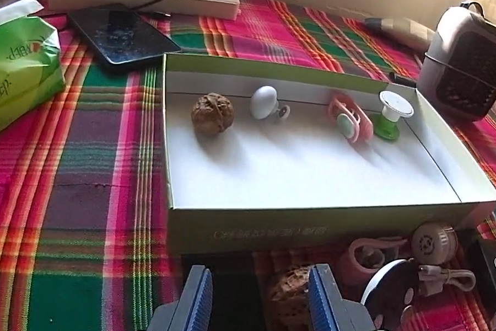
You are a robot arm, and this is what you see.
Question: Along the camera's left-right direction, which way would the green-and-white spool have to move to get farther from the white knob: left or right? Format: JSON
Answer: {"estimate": "right"}

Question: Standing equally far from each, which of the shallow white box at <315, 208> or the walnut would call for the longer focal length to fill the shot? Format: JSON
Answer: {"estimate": "the walnut"}

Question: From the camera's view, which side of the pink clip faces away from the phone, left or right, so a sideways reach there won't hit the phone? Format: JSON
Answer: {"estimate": "right"}

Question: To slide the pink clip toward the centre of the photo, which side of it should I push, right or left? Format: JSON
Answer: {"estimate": "right"}

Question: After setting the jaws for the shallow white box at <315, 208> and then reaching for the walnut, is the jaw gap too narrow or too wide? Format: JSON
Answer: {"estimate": "too wide"}

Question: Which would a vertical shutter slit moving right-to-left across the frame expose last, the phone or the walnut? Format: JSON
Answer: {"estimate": "the phone"}

